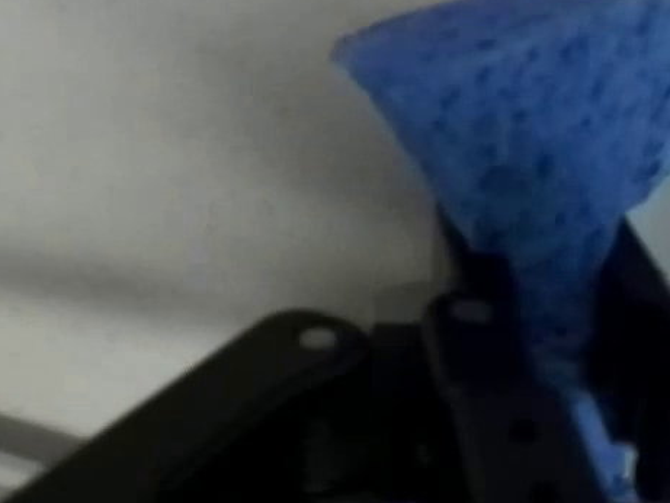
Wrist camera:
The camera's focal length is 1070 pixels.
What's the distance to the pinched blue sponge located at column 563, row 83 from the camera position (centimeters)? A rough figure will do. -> About 14 cm
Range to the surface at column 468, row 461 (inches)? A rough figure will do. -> About 4 in
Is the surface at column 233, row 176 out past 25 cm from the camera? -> No
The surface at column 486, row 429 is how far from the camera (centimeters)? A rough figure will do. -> About 10 cm
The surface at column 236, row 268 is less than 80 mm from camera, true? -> No
